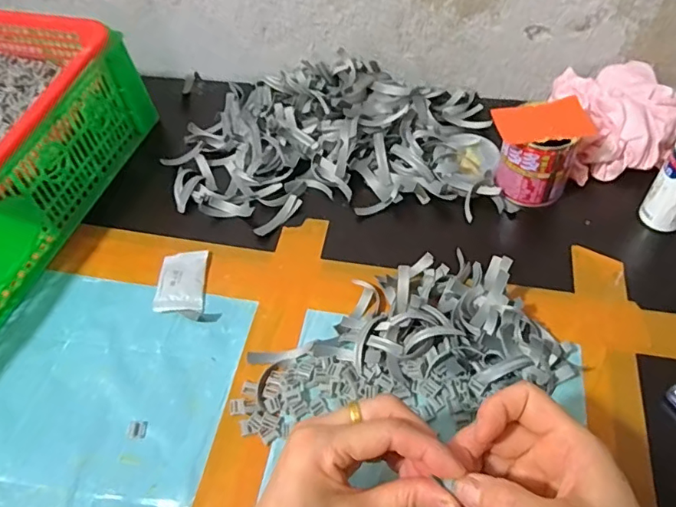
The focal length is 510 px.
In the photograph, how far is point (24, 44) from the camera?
568 millimetres

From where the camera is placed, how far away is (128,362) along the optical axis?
415mm

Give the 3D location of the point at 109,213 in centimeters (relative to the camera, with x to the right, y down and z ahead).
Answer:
(-22.4, -3.7, 53.1)

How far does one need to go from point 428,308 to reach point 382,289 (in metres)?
0.05

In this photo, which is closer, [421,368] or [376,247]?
[421,368]

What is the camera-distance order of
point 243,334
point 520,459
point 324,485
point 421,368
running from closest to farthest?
point 324,485 < point 520,459 < point 421,368 < point 243,334

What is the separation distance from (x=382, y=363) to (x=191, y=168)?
0.30 m

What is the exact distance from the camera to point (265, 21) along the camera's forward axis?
23.53 inches

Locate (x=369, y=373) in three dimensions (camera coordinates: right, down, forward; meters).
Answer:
(0.025, 0.092, 0.383)

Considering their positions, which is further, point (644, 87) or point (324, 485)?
point (644, 87)

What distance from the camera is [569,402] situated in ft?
1.18

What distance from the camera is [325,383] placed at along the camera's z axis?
0.38 meters

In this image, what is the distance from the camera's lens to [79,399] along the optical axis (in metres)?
0.40

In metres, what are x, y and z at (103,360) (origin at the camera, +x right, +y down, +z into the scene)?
(-0.186, 0.087, 0.418)

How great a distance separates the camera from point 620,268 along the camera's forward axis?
1.406 ft

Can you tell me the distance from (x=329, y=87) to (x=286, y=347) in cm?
29.6

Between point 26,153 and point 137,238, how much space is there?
0.360ft

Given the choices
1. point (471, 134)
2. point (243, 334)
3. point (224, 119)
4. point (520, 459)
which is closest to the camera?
point (520, 459)

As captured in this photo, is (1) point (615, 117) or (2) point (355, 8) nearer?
(1) point (615, 117)

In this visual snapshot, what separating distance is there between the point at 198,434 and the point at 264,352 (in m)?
0.08

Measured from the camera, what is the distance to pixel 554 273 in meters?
0.53

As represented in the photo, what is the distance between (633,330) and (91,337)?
0.44m

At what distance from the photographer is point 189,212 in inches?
20.61
